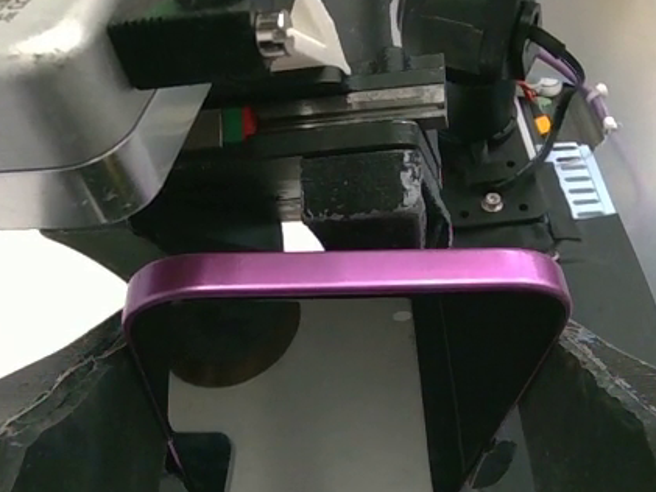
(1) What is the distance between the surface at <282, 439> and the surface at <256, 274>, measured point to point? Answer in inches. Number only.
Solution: 2.0
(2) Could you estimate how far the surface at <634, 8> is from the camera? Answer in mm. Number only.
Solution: 573
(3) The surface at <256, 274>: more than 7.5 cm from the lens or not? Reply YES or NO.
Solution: YES
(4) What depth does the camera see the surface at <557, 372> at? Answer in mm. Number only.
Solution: 115
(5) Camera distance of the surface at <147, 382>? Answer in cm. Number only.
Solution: 11.8
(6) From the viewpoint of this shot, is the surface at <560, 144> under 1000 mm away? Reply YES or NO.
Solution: YES
